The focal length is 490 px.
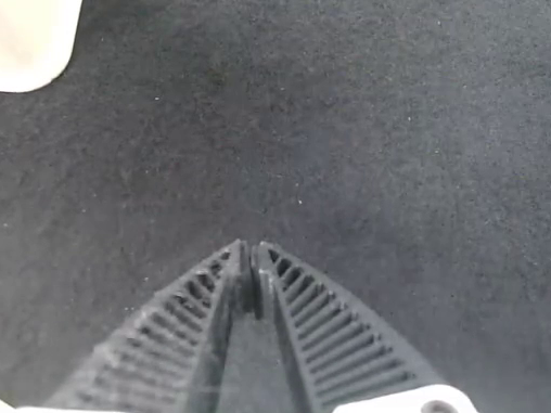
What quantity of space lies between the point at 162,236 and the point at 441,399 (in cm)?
11.5

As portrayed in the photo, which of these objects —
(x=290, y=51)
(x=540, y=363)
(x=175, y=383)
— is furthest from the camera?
(x=290, y=51)

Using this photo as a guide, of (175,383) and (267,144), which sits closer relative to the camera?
(175,383)

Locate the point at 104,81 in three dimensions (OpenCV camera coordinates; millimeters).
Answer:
(-65, -47, 187)

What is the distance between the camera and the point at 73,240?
17.3 centimetres

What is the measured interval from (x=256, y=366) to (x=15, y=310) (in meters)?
0.08

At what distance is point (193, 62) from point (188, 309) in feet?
0.37

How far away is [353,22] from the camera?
18.9 cm

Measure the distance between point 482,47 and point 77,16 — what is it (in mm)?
157

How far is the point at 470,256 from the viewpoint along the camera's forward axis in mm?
165

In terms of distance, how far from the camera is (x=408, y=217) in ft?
0.56

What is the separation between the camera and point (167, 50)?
190 millimetres

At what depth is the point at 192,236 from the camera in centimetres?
17.1

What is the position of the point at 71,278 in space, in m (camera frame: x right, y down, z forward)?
(-0.069, 0.024, 0.169)

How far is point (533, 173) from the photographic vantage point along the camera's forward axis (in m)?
0.17

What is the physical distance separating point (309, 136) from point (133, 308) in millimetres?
85

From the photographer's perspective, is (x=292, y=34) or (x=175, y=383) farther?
(x=292, y=34)

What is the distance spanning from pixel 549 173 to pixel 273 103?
10.1 cm

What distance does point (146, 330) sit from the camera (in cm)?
9.8

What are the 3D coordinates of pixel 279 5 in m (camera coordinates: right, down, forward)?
(0.002, -0.079, 0.192)

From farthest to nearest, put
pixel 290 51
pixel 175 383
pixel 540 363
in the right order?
pixel 290 51
pixel 540 363
pixel 175 383

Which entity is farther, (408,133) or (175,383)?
(408,133)

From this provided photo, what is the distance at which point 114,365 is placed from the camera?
0.09 m
